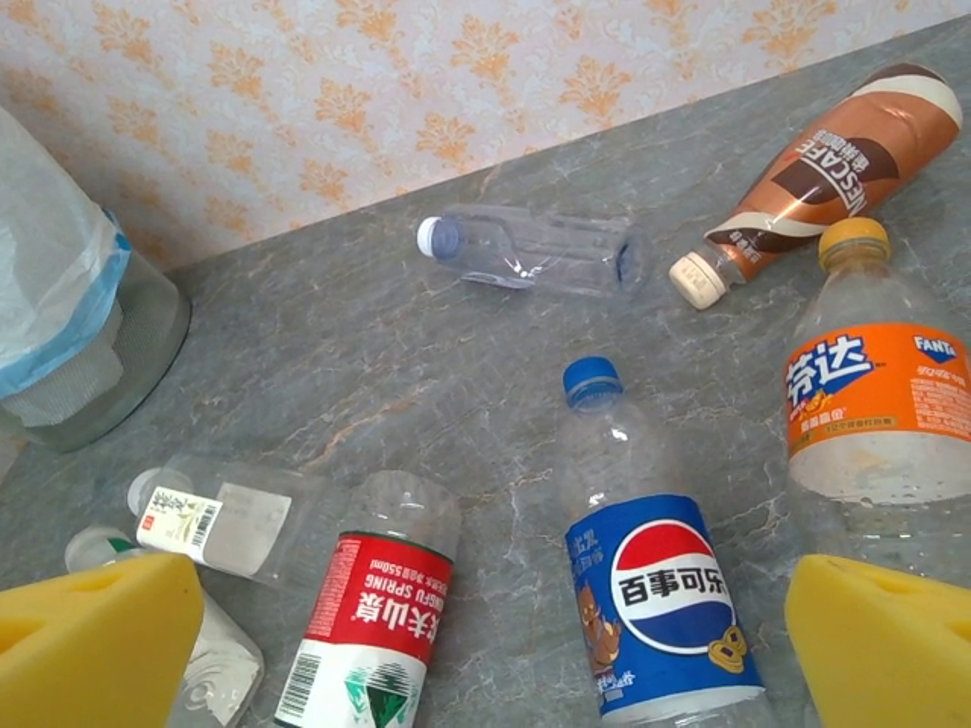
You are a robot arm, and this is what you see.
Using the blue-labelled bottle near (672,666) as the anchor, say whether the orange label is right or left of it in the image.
Right.
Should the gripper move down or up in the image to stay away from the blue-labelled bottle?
Up.
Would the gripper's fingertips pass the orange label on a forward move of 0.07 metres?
No.
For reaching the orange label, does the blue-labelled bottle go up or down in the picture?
Up.
